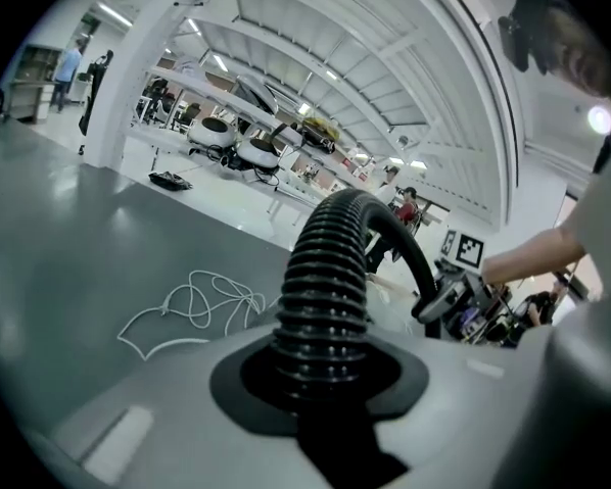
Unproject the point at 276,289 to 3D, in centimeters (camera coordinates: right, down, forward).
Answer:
(-15.7, 24.1, 80.3)

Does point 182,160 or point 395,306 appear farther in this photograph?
point 182,160

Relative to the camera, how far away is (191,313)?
451mm

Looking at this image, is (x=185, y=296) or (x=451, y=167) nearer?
(x=185, y=296)

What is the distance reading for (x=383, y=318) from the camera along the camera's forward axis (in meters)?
1.190

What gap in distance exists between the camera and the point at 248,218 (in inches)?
58.03

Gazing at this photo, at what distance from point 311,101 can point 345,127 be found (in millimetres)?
409

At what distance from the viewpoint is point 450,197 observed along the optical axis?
10.481 ft

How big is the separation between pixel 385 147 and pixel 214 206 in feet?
5.265

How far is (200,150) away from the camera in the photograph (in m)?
0.766

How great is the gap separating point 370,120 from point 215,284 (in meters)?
1.316

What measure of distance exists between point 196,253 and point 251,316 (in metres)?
0.403

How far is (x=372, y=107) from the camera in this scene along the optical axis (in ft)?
3.976

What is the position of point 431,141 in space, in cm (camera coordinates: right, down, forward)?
(244.8, -205.0, 213.3)

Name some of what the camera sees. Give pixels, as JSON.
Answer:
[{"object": "thin white cable", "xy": [186, 308]}]

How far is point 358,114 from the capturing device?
93.6cm

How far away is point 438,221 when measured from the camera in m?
3.490

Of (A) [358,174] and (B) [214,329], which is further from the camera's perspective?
(A) [358,174]
